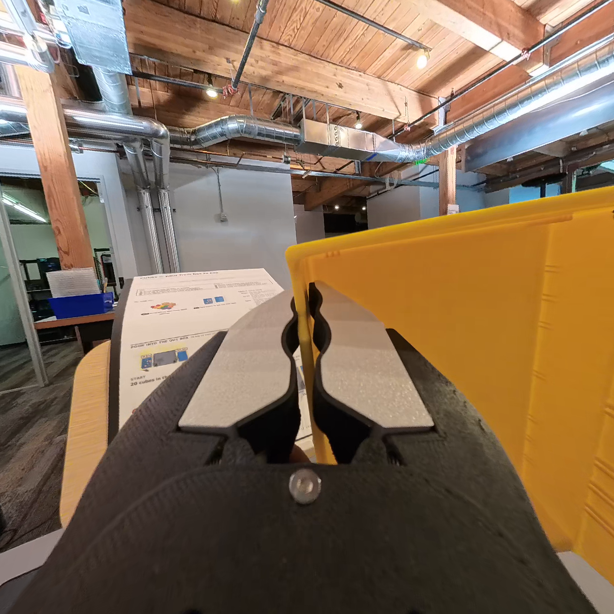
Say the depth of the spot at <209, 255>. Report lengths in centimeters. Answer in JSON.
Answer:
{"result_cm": 436}
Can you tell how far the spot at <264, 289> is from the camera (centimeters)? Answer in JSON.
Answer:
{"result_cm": 54}
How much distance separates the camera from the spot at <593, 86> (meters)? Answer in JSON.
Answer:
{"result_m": 2.81}
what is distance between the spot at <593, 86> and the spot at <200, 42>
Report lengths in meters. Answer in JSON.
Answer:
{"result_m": 4.13}
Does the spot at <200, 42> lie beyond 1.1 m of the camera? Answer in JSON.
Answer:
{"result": true}
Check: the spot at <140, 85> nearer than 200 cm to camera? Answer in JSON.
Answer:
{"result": false}
